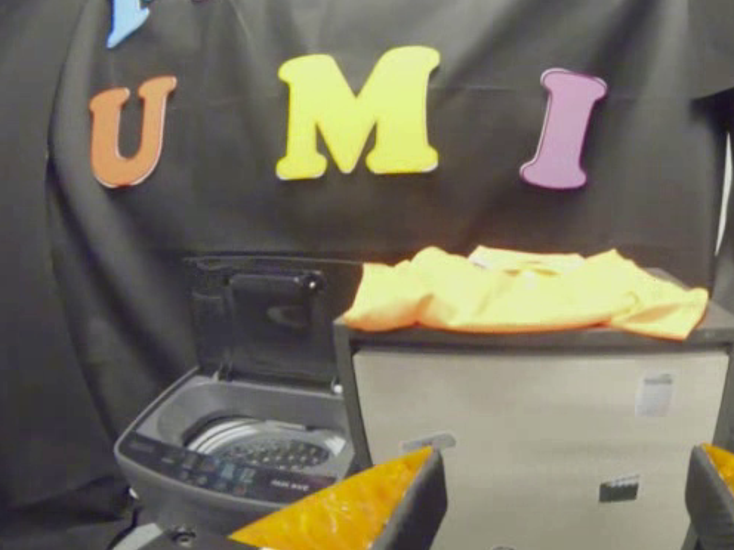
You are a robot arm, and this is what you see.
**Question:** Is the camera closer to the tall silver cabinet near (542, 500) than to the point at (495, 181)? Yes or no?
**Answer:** Yes.

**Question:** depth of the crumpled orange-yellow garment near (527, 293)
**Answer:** 45.1 centimetres.

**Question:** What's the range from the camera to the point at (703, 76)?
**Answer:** 68.8 centimetres.

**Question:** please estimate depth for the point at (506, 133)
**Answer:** 91.8 centimetres.

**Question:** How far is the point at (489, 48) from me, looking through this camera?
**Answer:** 88.4 centimetres.

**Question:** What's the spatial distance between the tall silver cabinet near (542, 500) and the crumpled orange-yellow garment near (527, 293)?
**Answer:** 24.5 centimetres.

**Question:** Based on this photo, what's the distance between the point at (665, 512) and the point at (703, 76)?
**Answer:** 90.0 centimetres.

